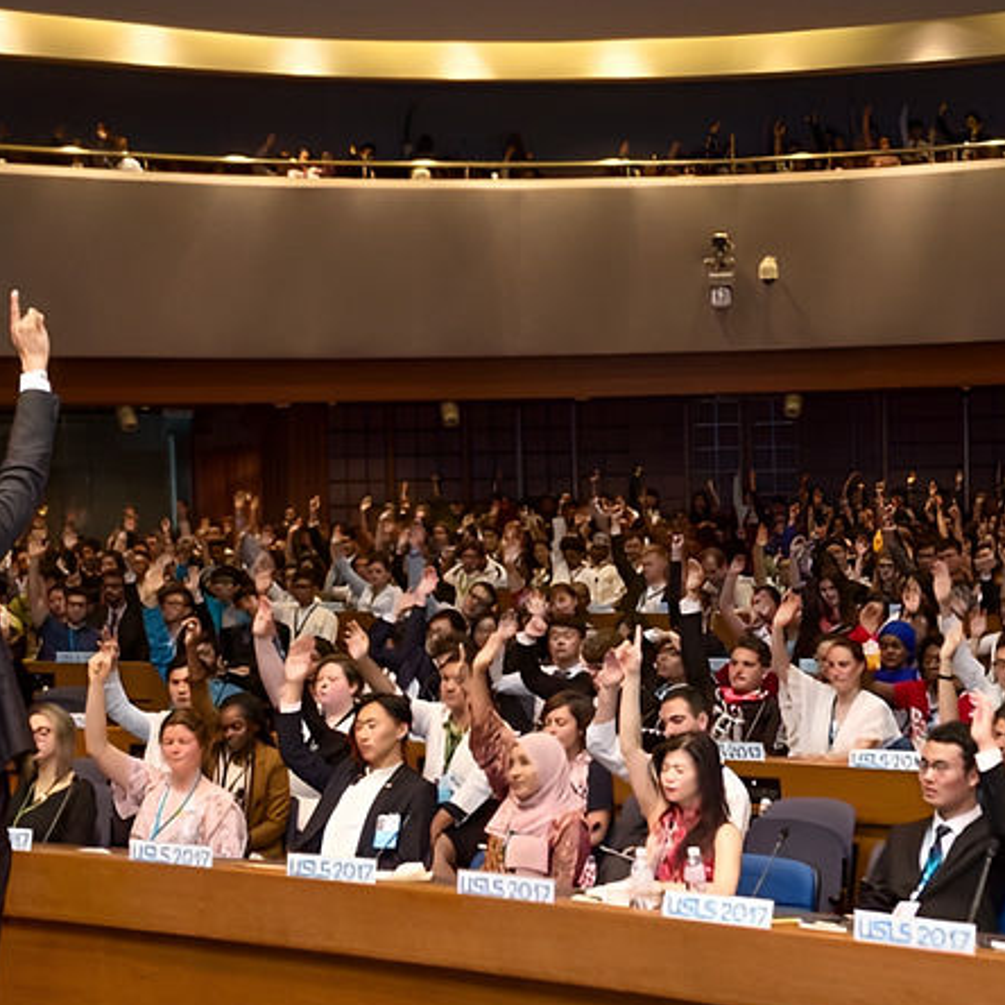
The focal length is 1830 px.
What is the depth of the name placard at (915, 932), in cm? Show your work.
Edge pixels: (852, 926), (975, 940)
Physical span ≈ 24.9 cm
Apparent span = sqrt((975 - 852)^2 + (940 - 926)^2) = 124 px
Distance = focal length * physical span / apparent span = 1830 * 24.9 / 124 = 367.5 cm
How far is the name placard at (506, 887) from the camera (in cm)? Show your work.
Edge pixels: (456, 881), (556, 892)
Physical span ≈ 23.1 cm
Apparent span = sqrt((556 - 456)^2 + (892 - 881)^2) = 101 px
Distance = focal length * physical span / apparent span = 1830 * 23.1 / 101 = 418.5 cm
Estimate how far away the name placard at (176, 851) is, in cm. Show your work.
Edge pixels: (128, 849), (214, 858)
Physical span ≈ 22.4 cm
Apparent span = sqrt((214 - 128)^2 + (858 - 849)^2) = 86 px
Distance = focal length * physical span / apparent span = 1830 * 22.4 / 86 = 476.7 cm
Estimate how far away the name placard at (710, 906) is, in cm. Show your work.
Edge pixels: (661, 903), (773, 914)
Physical span ≈ 24.0 cm
Apparent span = sqrt((773 - 661)^2 + (914 - 903)^2) = 113 px
Distance = focal length * physical span / apparent span = 1830 * 24.0 / 113 = 388.7 cm
